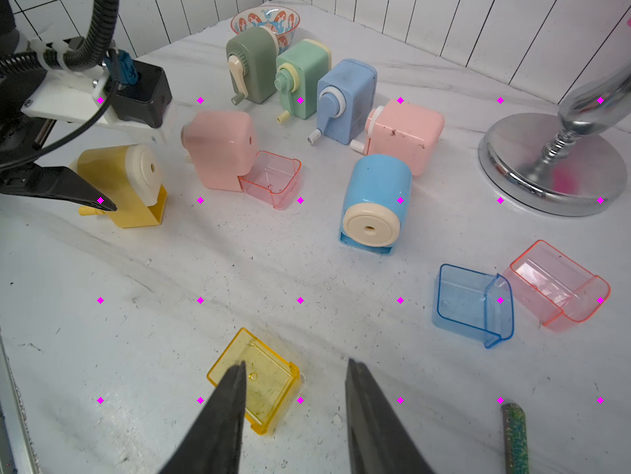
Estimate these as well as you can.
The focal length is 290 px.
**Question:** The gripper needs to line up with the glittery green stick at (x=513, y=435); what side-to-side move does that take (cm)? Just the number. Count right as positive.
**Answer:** +16.0

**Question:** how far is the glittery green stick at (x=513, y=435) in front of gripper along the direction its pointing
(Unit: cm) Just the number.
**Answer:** 6.2

